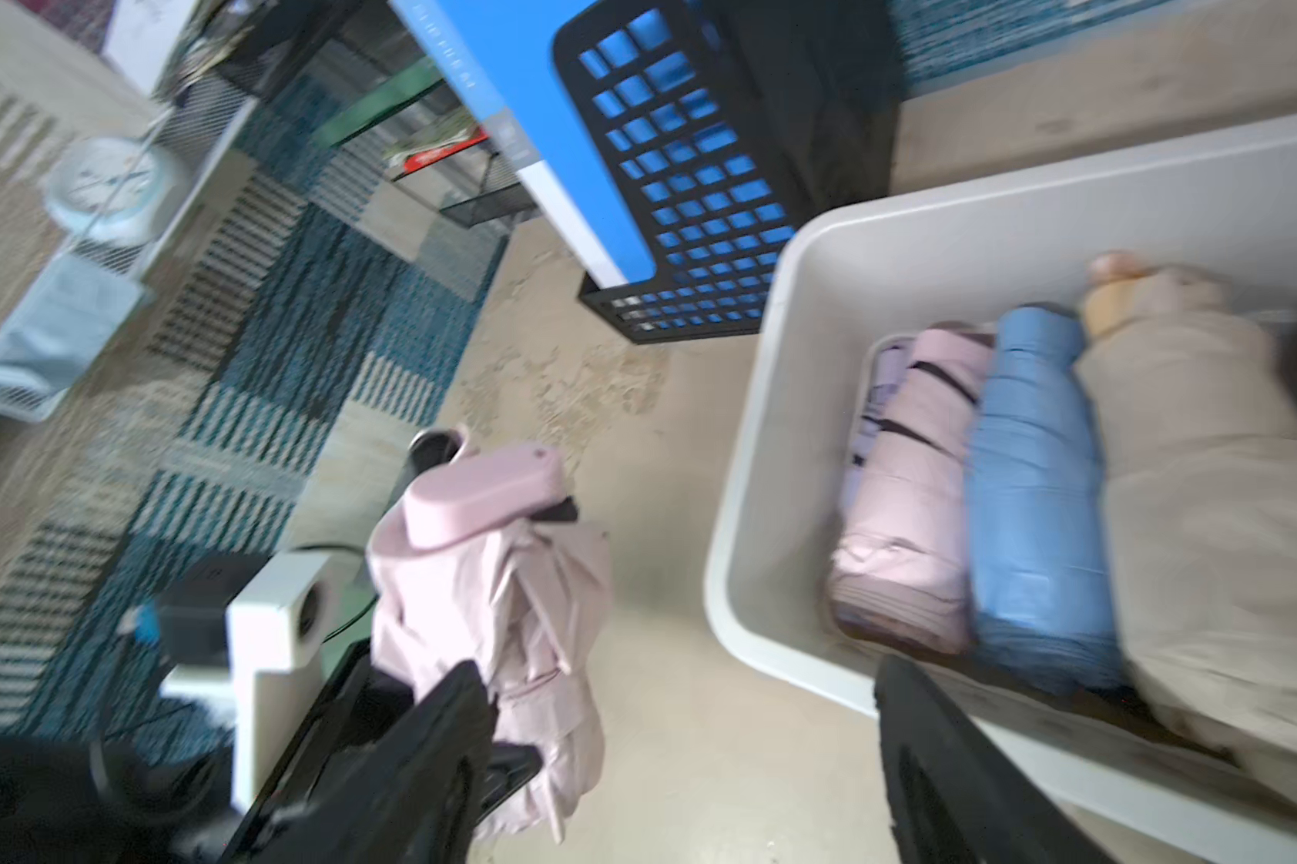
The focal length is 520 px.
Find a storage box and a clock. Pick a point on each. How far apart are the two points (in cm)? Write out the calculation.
Storage box: pixel (1257, 201), depth ≈ 19.7 cm
Clock: pixel (86, 188), depth ≈ 49.8 cm
Difference in the image plane ≈ 80.0 cm
Depth difference = 49.8 - 19.7 = 30.1 cm
Distance = √(difference in the image plane² + depth difference²) = √(80.0² + 30.1²) = 85.5 cm
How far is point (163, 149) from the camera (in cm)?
52.3
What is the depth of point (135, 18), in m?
0.408
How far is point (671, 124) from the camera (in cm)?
28.6
